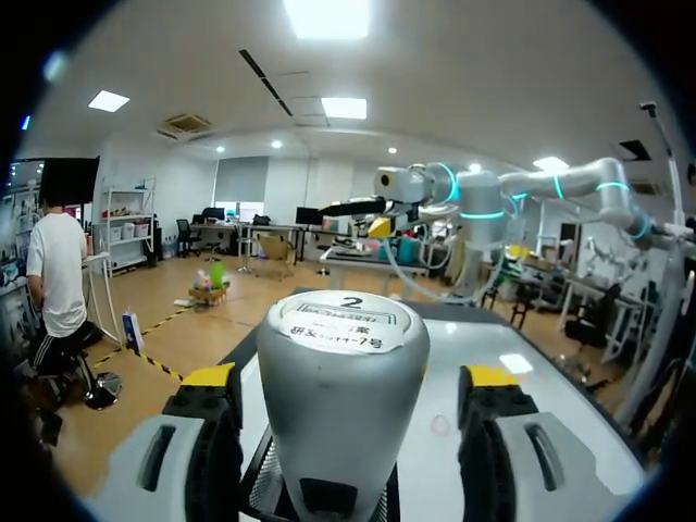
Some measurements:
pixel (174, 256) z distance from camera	13.2 feet.
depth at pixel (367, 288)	11.3 feet.
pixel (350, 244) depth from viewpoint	5.6 feet.
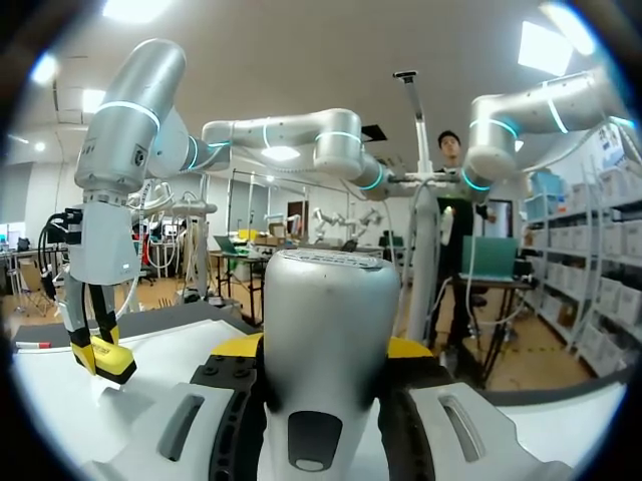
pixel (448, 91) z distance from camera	5.1 feet.
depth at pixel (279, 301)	0.2 feet.
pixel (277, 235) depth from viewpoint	13.7 feet.
